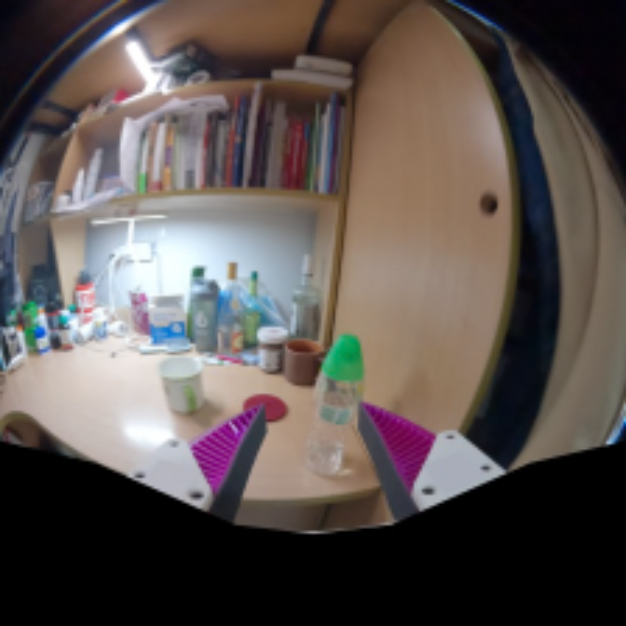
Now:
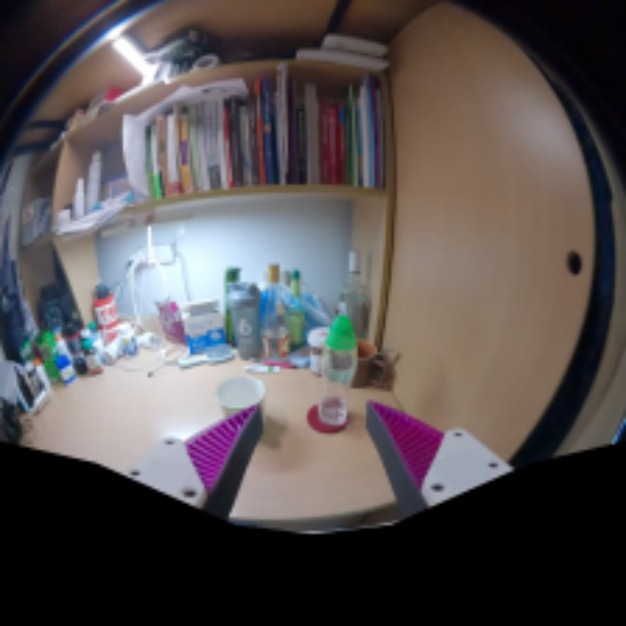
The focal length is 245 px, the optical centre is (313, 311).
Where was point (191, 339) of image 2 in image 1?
[154, 329]
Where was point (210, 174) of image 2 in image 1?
[187, 176]
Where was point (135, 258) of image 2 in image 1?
[117, 252]
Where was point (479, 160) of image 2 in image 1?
[407, 152]
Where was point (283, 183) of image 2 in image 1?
[245, 186]
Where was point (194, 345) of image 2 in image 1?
[156, 335]
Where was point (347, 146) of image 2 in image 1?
[308, 158]
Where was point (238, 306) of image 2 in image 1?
[197, 298]
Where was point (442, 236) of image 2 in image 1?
[377, 229]
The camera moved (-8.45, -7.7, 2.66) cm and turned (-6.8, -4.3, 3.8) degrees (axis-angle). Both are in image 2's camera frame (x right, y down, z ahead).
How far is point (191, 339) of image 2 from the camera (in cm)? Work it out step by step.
In image 1: (154, 329)
Lens distortion: too large to triangulate
Depth by eye: about 67.8 cm
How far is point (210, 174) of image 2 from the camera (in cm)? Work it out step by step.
In image 1: (187, 176)
Lens distortion: too large to triangulate
Depth by eye: about 46.1 cm
